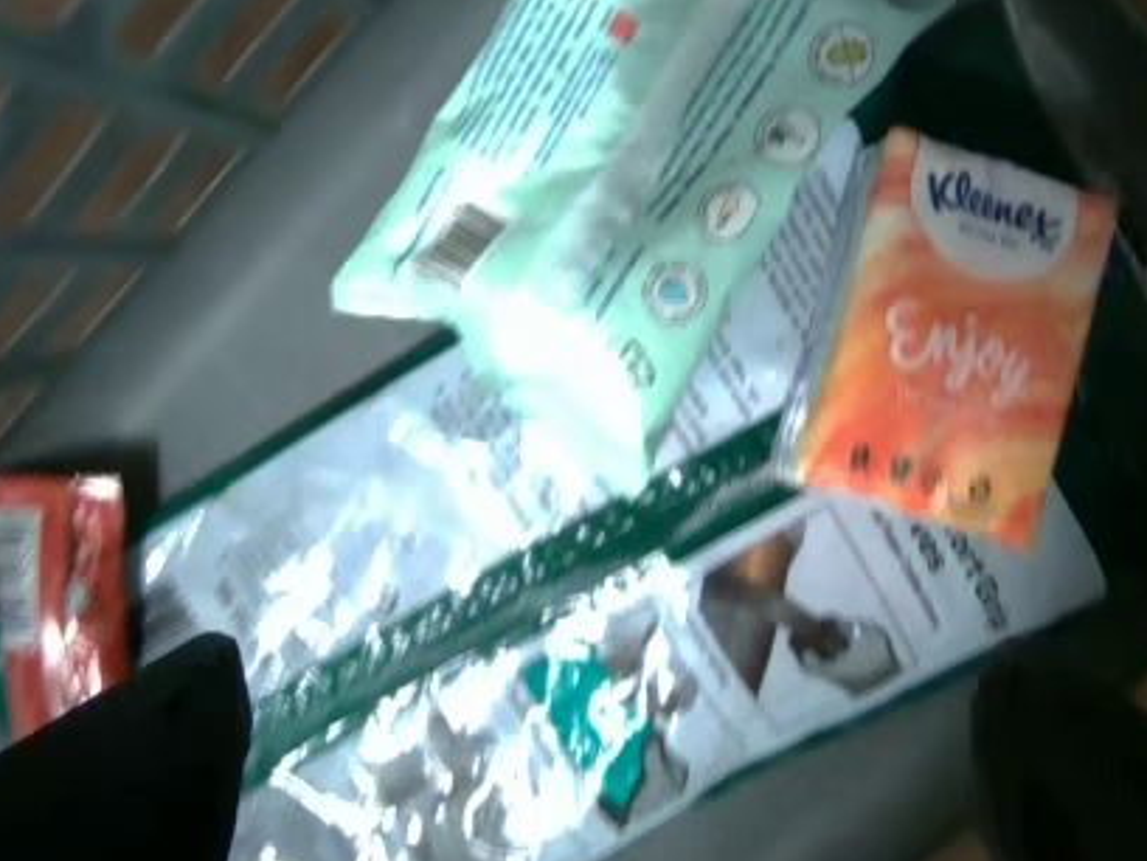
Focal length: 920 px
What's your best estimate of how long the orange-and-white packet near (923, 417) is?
7.1cm.
